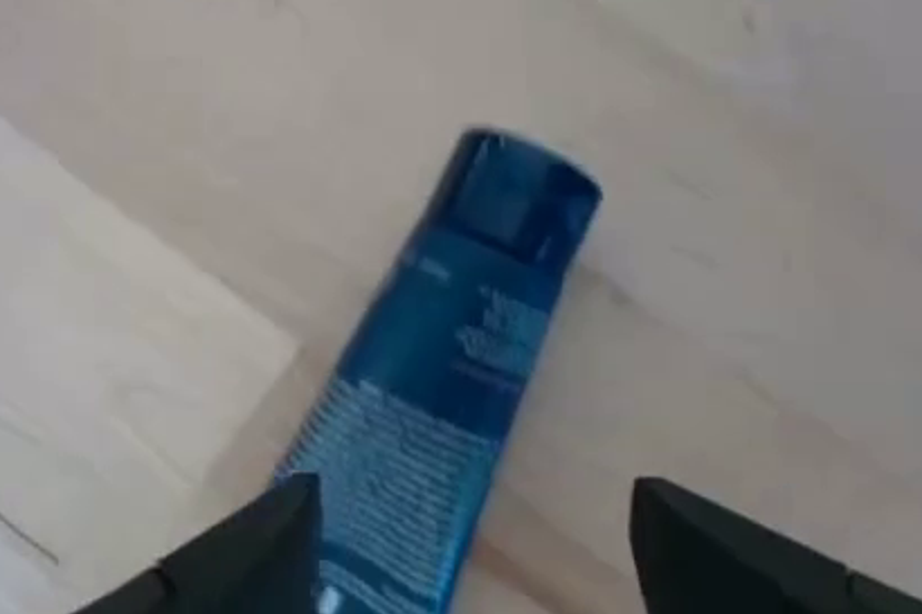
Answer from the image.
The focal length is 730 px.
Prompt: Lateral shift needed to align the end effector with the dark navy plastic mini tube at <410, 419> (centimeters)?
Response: 1.1 centimeters to the left

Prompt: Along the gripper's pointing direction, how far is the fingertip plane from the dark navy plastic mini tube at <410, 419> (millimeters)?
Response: roughly 26 millimeters

